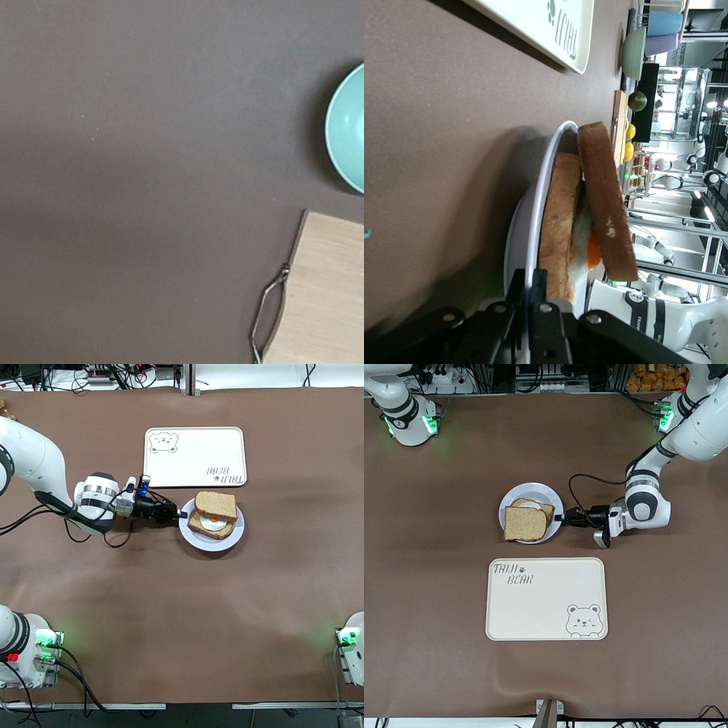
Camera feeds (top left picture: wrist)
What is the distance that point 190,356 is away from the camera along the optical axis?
1.903ft

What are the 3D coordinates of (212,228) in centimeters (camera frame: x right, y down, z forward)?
(3.0, 4.8, 56.2)

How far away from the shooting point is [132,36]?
1.770ft

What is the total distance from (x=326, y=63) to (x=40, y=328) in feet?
1.31

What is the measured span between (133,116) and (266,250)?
19.1 cm

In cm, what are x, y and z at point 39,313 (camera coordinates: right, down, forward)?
(-15.0, 13.8, 57.8)

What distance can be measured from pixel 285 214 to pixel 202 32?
0.20 m

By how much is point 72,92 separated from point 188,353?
0.29 m

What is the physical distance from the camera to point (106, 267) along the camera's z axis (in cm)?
57.0

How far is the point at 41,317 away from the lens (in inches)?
22.78

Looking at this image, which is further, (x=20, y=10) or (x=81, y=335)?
(x=81, y=335)

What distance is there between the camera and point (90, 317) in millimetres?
577

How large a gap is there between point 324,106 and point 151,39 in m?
0.18

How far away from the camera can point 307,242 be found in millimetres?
552

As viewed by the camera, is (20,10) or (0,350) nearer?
(20,10)

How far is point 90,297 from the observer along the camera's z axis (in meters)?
0.57

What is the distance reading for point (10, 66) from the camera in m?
0.55

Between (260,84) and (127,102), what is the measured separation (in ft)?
0.43

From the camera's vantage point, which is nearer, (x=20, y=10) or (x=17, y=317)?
(x=20, y=10)

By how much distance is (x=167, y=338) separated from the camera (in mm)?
578

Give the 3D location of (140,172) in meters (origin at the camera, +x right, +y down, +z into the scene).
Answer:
(-0.042, -0.010, 0.557)
